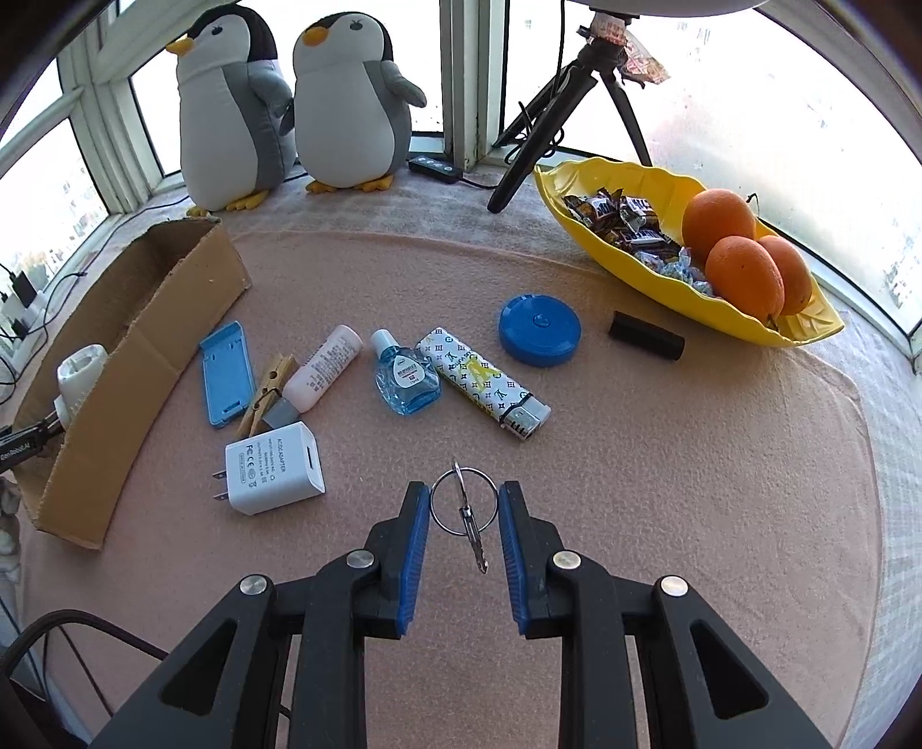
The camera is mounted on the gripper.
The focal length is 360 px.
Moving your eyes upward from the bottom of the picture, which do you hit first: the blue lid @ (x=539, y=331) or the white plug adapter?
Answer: the white plug adapter
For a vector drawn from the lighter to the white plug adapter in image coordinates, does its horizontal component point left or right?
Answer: left
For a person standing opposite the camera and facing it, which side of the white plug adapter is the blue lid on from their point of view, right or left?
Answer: left
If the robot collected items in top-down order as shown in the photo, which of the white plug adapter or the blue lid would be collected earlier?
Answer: the blue lid
